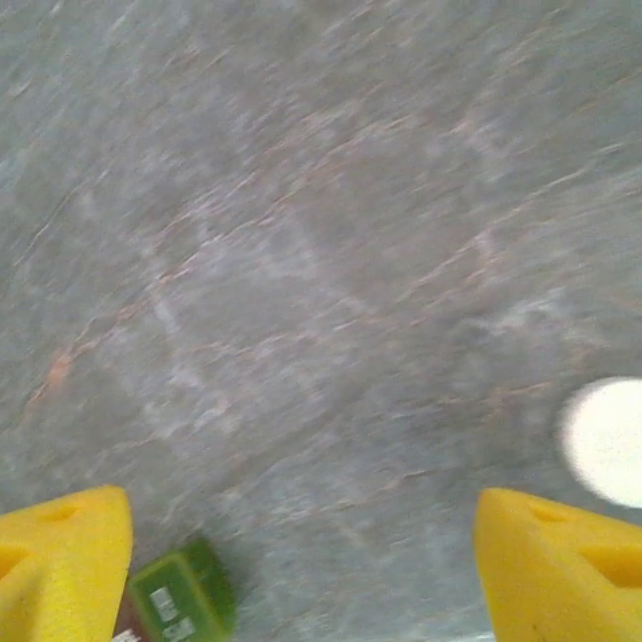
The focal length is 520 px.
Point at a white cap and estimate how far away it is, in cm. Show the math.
Pixel: (638, 440)
Endpoints: (638, 379), (638, 507)
Apparent size = 507 − 379 = 128 px
Actual size ≈ 4.1 cm
Depth = focal length × actual size ÷ apparent size = 520 × 4.1 ÷ 128 = 16.7 cm
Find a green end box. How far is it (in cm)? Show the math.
Pixel: (181, 594)
Endpoints: (134, 612), (230, 584)
Apparent size = √((230 − 134)² + (612 − 584)²) = 100 px
Actual size ≈ 3.7 cm
Depth = focal length × actual size ÷ apparent size = 520 × 3.7 ÷ 100 = 19.2 cm
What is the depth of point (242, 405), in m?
0.219
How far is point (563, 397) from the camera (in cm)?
18.6
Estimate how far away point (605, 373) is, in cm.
18.2
